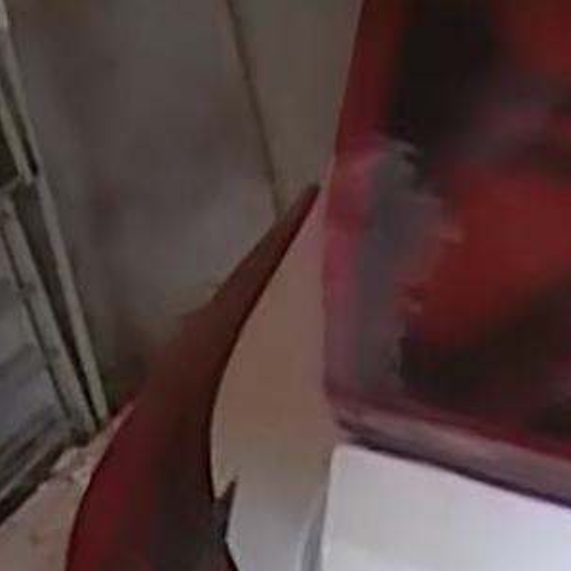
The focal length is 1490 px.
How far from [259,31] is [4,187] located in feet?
0.907

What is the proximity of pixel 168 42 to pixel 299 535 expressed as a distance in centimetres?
90.6

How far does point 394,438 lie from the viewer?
337 millimetres

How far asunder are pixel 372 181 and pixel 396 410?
5.2cm

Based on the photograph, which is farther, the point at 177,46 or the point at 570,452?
the point at 177,46

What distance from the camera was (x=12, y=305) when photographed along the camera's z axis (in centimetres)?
147.8

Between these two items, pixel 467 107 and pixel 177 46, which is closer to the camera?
pixel 467 107

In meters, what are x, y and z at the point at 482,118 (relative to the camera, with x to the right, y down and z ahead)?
(0.040, -0.034, 0.312)

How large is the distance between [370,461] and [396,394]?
0.86 inches

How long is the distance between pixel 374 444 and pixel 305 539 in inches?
6.63

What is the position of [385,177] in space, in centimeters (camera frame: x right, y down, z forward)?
(2.0, -2.2, 31.2)

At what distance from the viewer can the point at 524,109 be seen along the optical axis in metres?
0.305

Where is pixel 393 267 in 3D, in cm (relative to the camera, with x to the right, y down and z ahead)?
(2.3, -0.4, 32.0)

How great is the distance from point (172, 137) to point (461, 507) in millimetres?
1144

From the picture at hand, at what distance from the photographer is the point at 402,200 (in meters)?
0.310

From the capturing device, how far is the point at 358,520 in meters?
0.339

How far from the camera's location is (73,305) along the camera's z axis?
1.550m

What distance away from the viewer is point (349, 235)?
1.062 ft

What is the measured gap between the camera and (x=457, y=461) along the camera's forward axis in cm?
33.0

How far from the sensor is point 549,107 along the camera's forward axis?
11.90 inches
